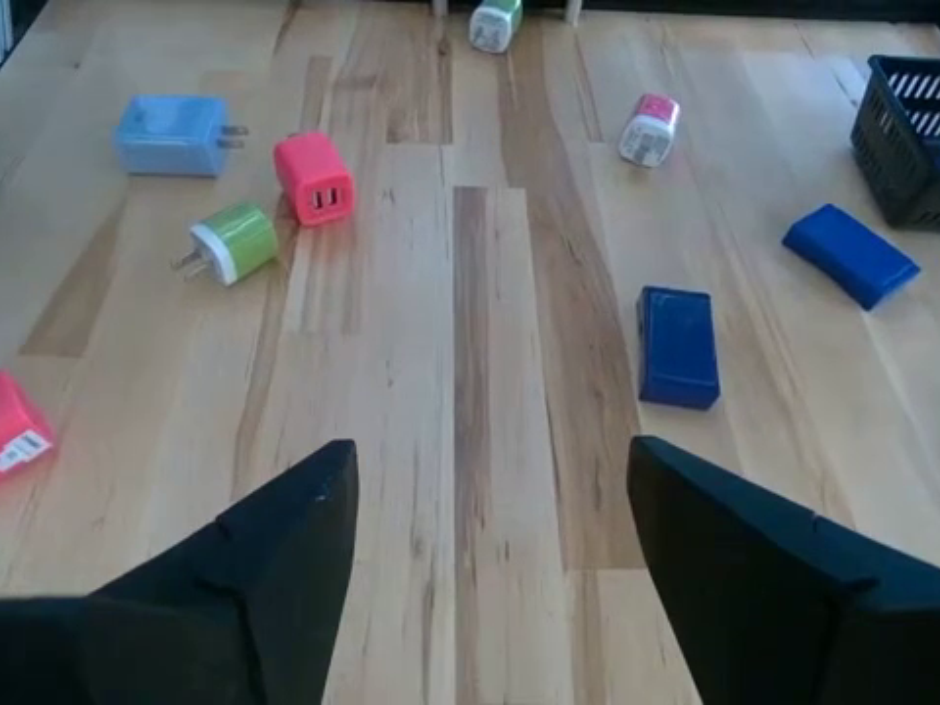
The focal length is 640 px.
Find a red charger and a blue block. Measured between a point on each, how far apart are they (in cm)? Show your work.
Red charger: at (312, 173), depth ≈ 34.3 cm
Blue block: at (831, 237), depth ≈ 35.5 cm
Difference across the image ≈ 29.1 cm
Depth difference = 35.5 − 34.3 = 1.2 cm
Total distance = √(difference across the image² + depth difference²) = √(29.1² + 1.2²) = 29.1 cm
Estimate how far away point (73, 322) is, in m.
0.319
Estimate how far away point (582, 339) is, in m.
0.327
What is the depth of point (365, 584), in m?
0.253
